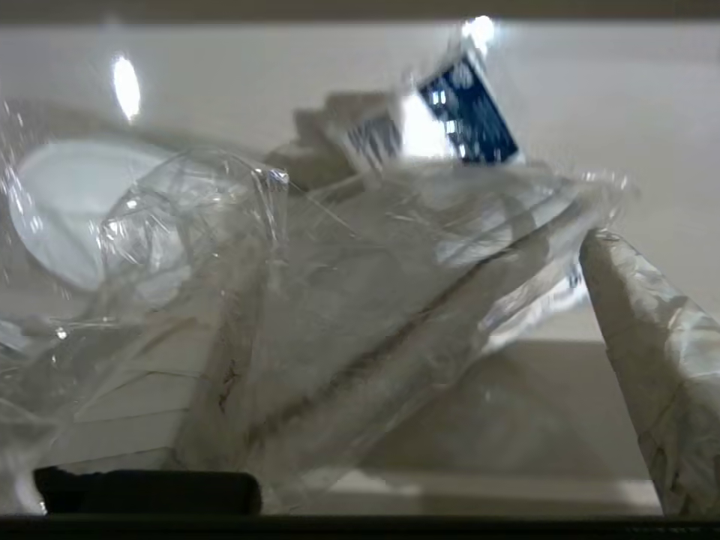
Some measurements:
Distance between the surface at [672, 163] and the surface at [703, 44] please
~75 mm
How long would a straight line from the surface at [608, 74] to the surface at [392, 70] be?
~140 mm
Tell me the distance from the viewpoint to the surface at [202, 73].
~324 mm
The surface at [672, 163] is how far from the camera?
~317 mm
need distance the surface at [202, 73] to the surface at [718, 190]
~366 mm
